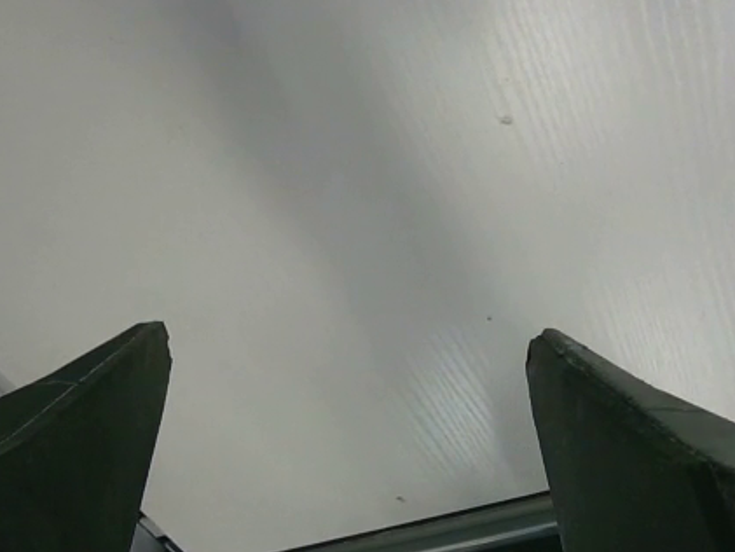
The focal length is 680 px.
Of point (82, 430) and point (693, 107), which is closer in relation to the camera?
point (82, 430)

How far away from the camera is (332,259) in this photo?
304 mm

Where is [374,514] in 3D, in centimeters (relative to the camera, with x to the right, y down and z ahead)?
(0.4, 14.2, 41.1)

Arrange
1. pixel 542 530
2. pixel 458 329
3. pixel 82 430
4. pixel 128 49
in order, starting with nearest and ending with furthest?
pixel 82 430 → pixel 128 49 → pixel 458 329 → pixel 542 530

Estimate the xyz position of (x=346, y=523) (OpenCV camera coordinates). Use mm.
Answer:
(-13, 150, 417)

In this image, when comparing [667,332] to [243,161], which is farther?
[667,332]

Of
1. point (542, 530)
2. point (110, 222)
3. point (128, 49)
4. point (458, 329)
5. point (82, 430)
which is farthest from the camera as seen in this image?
point (542, 530)

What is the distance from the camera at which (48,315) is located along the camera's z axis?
0.334m

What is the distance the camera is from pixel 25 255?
1.026 ft

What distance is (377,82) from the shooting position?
0.255 m

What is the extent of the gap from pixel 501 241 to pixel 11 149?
212 mm

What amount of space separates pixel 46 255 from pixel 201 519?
0.202m

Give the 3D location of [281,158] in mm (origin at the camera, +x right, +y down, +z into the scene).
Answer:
(-35, -48, 276)

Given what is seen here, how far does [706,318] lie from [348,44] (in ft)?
0.659

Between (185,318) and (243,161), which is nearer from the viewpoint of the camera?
(243,161)

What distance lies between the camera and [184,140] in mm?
273

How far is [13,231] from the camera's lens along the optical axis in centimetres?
30.5

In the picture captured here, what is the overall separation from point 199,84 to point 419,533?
0.295 m

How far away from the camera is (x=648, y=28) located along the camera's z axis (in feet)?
0.784

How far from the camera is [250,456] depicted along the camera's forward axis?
387 millimetres

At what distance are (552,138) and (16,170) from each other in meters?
0.224

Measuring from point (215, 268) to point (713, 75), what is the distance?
215 millimetres

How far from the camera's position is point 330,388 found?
13.80 inches
